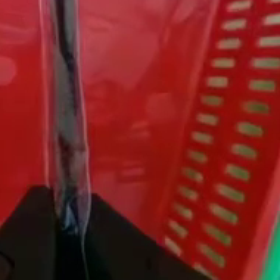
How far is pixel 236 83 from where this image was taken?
0.17 metres

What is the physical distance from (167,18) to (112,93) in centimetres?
3.5

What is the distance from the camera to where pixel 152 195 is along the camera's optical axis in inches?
7.79

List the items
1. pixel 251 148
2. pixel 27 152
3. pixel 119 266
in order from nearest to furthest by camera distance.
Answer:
pixel 119 266 → pixel 251 148 → pixel 27 152

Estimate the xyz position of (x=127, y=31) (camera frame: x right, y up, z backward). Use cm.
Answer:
(-0.5, 4.2, -18.8)

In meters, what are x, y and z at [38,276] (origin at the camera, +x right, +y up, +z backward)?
(-0.013, -0.018, -0.064)

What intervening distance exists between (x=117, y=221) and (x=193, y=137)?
0.360 feet

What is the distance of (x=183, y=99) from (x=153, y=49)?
23 millimetres

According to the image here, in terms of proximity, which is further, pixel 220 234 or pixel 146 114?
pixel 146 114

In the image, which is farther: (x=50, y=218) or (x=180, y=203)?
(x=180, y=203)

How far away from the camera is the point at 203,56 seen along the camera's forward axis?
0.637 ft

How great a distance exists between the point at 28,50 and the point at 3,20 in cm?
1.5

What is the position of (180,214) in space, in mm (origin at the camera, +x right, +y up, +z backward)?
(14, -28, -190)

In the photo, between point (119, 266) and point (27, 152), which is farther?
point (27, 152)

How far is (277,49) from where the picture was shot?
6.18 inches

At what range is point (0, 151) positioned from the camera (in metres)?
0.18

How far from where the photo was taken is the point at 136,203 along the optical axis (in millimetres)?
197

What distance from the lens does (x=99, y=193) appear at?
19.4cm

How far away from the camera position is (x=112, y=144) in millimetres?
193

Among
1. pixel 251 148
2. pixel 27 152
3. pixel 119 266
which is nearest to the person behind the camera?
pixel 119 266

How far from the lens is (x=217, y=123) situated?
0.589 ft

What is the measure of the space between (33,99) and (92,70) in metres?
0.03
